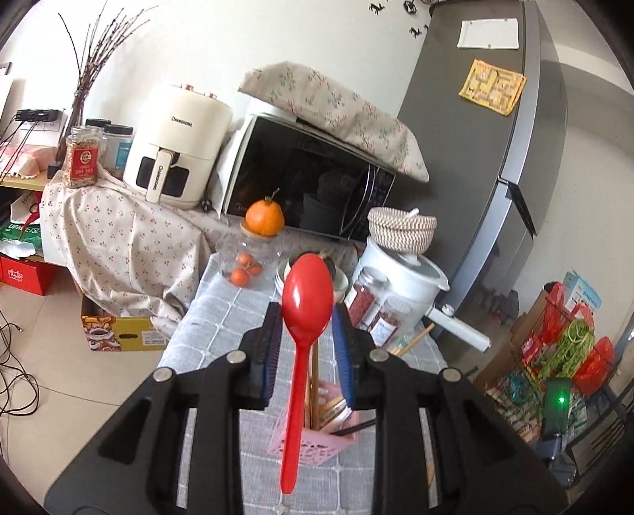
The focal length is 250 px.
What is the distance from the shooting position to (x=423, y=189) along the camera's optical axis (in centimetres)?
79.0

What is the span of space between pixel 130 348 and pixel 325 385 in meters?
0.599

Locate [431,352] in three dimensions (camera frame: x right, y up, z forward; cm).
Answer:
(29.8, -24.8, 55.1)

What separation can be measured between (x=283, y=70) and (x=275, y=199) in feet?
0.998

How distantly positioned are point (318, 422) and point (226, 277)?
0.375 meters

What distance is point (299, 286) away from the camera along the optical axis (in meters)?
0.125

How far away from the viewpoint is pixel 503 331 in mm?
1840

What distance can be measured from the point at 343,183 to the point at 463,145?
463 mm

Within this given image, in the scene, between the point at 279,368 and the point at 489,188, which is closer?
the point at 279,368

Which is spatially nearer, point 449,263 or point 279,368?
point 279,368

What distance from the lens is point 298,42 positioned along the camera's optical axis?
23.87 inches

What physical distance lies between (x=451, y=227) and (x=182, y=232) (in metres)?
0.763

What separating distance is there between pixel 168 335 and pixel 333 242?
554mm

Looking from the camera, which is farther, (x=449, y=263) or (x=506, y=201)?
(x=449, y=263)

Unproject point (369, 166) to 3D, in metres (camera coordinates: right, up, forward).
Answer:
(0.146, 0.248, 0.628)

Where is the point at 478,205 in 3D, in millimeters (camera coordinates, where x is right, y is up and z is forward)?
(494, 151, 613)

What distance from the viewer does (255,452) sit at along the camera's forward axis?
219 millimetres

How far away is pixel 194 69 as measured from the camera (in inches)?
20.71

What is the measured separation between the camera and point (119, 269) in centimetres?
44.0

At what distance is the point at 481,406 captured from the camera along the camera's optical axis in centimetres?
5.0

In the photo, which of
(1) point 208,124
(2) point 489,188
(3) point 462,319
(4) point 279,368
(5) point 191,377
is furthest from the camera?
(3) point 462,319

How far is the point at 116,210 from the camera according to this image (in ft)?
1.336

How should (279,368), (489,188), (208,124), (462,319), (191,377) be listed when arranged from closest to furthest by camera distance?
1. (191,377)
2. (279,368)
3. (208,124)
4. (489,188)
5. (462,319)
